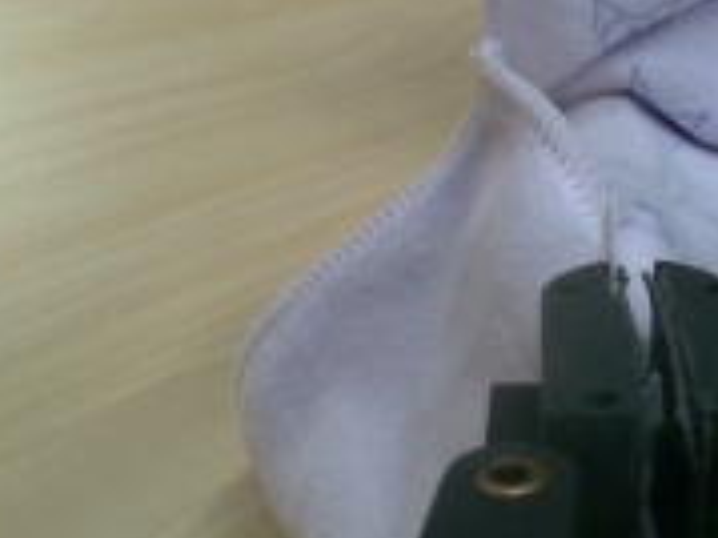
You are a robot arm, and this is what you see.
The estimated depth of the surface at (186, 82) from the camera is 35 cm.
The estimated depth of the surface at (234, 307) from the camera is 27 cm.
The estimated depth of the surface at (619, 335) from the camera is 9 cm.
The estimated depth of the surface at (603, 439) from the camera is 7 cm.
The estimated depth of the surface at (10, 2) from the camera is 36 cm.
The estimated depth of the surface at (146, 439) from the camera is 24 cm.
